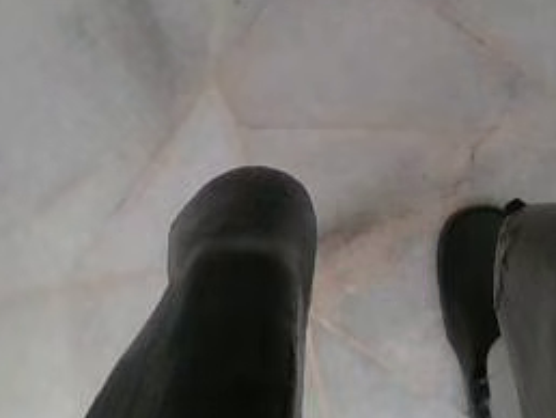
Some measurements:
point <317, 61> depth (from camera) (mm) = 627
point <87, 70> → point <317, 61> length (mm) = 172
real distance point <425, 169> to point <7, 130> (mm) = 312
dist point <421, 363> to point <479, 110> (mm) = 186
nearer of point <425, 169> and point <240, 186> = point <240, 186>
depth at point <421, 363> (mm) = 634
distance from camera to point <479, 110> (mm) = 616
